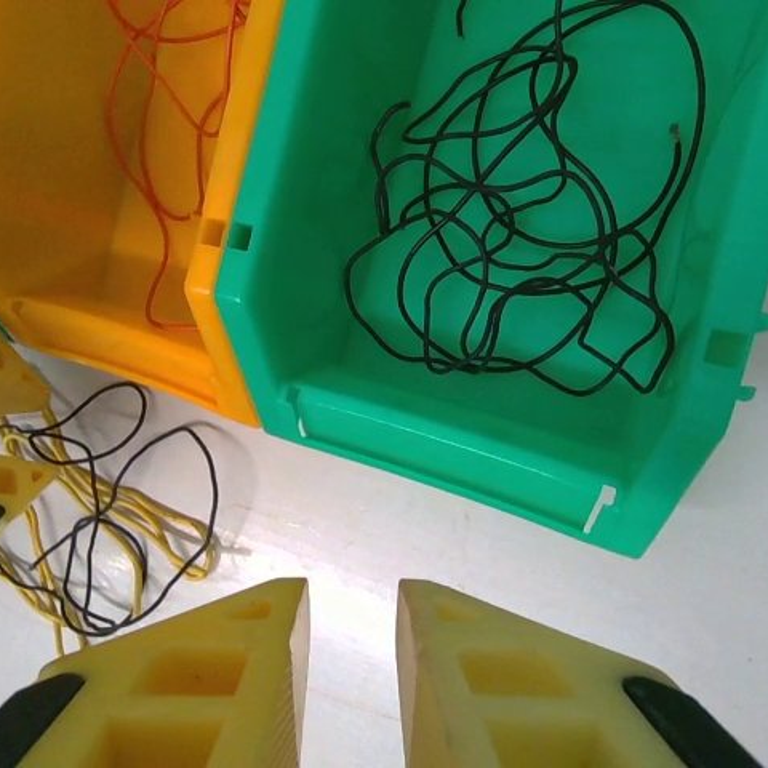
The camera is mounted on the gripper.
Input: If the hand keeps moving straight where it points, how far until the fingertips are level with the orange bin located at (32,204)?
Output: about 17.1 cm
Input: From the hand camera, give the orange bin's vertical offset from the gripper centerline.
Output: 2.7 cm up
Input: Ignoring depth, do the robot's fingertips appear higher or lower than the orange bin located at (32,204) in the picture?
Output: lower
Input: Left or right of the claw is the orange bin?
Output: left
